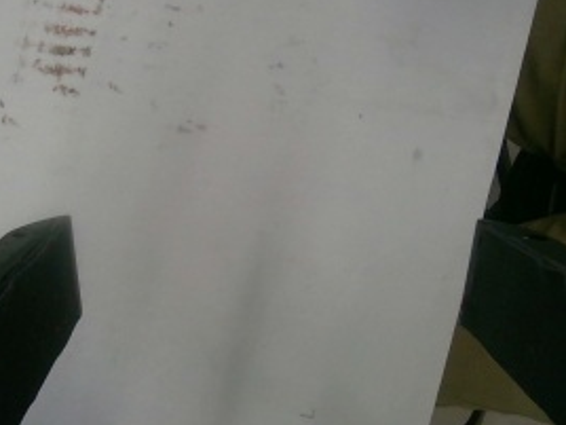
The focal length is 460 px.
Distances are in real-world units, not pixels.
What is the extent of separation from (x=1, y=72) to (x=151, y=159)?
99 millimetres

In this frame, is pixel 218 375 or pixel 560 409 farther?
pixel 218 375

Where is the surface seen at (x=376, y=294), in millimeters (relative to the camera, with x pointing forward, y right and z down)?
(248, 48, 43)

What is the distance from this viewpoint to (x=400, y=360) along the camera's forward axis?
0.25 meters

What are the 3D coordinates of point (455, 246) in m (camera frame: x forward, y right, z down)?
(0.250, 0.088, 0.017)

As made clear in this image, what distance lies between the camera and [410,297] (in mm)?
249

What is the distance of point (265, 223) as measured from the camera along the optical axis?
0.24 meters

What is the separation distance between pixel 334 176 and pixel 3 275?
19.6 centimetres

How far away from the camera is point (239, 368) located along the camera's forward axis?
0.800 ft

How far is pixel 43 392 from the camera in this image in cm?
23.7

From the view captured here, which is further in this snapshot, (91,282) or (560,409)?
(91,282)

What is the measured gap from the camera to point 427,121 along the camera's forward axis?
0.818 feet

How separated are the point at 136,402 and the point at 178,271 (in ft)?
0.25

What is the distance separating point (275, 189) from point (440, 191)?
8.5 cm

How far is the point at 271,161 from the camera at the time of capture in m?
0.24

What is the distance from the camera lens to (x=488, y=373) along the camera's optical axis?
0.39 m

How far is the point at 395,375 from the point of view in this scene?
0.816 feet

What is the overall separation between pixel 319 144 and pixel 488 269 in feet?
0.53

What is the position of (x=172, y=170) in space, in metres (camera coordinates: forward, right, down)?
(0.242, -0.060, -0.023)

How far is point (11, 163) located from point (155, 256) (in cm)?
9.6

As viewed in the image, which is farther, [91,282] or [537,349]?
[91,282]
